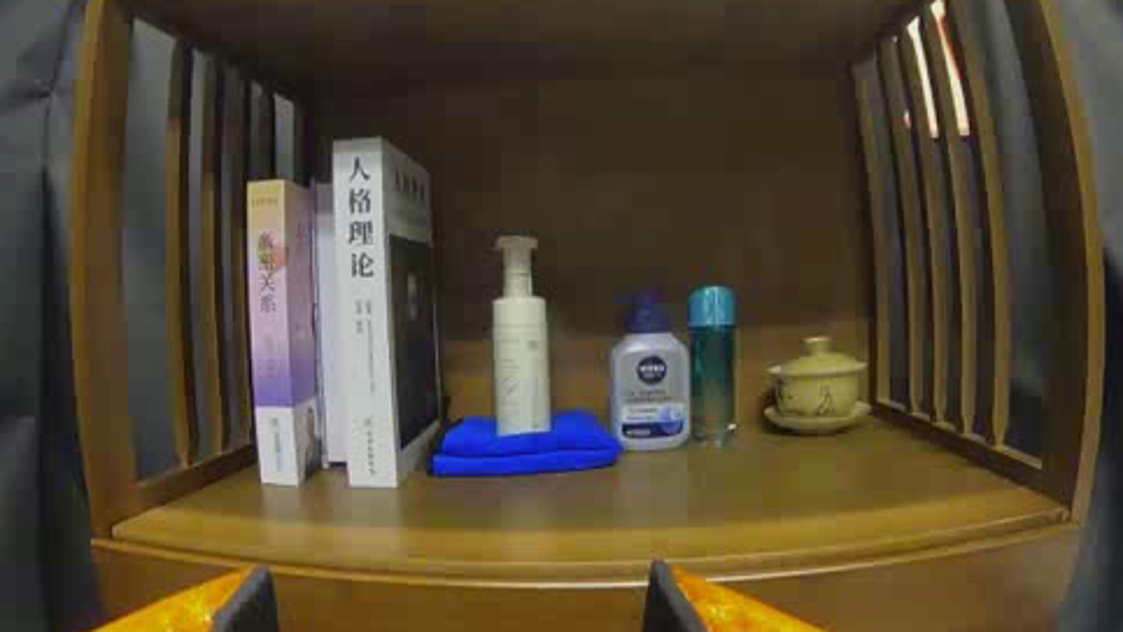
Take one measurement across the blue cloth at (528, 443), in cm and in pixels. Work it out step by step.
Real size ≈ 12.4 cm
Endpoints: (440, 449), (614, 438)
Apparent size = √((614 - 440)² + (449 - 438)²) = 174 px
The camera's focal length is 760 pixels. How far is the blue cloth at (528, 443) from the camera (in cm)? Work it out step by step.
Distance from the camera = focal length · real size / apparent size = 760 · 12.4 / 174 = 54.2 cm
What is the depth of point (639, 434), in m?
0.56
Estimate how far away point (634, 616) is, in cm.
32.5
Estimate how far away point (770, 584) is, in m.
0.32
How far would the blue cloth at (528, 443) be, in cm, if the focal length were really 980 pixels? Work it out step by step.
Distance from the camera = focal length · real size / apparent size = 980 · 12.4 / 174 = 69.8 cm
